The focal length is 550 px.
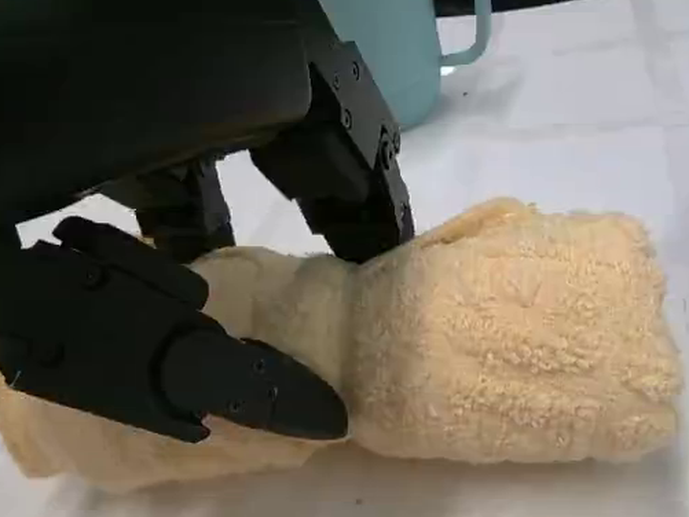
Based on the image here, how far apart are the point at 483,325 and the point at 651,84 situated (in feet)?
0.703

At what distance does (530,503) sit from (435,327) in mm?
53

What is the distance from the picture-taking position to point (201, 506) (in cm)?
16.9

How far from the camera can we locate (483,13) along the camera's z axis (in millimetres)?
314

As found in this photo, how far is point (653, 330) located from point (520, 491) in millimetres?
55

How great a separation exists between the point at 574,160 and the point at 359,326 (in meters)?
0.155

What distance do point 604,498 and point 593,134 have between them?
0.173 meters

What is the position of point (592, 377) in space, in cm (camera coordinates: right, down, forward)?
(5.3, 2.6, 11.8)

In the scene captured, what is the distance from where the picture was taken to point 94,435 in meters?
0.145

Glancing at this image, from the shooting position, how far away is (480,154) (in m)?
0.269

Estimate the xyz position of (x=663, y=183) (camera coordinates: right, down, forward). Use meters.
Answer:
(0.123, -0.029, 0.214)

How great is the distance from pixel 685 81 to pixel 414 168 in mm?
134

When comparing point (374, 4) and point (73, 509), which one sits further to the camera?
point (374, 4)

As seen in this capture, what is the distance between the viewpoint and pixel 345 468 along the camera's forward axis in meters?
0.166

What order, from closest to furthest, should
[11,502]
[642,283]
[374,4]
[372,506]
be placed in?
[642,283]
[372,506]
[11,502]
[374,4]

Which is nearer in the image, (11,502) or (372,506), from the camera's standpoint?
(372,506)

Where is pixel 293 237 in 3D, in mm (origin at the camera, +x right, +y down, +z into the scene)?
(-26, -11, 275)

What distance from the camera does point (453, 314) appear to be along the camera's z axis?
5.08 inches

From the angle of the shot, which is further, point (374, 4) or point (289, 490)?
point (374, 4)

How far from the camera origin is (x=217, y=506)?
0.548ft

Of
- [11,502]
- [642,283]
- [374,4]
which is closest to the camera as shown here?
[642,283]

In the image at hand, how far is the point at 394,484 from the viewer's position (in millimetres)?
156

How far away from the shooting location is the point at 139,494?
0.180m
